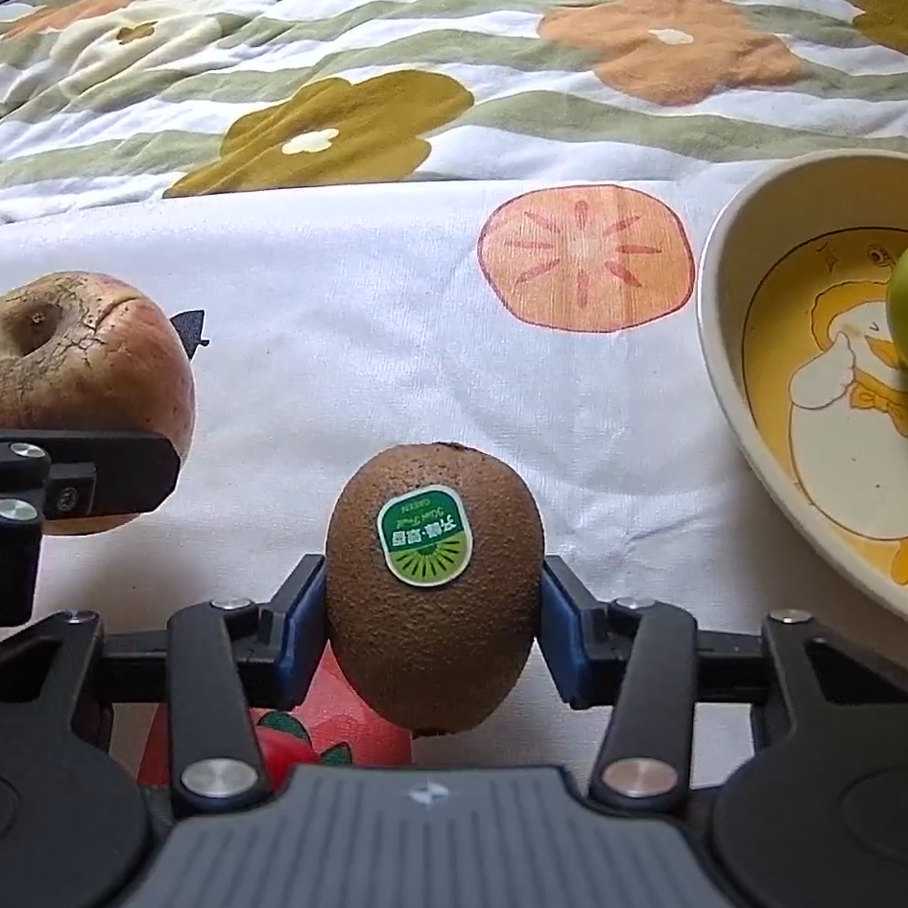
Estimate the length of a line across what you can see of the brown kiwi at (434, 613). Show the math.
Physical size ≈ 5.6 cm
Edges: (434, 443), (434, 732)
Size in the image = 732 - 443 = 289 px
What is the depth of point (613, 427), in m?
0.216
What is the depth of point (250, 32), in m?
0.836
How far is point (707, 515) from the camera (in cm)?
19.5
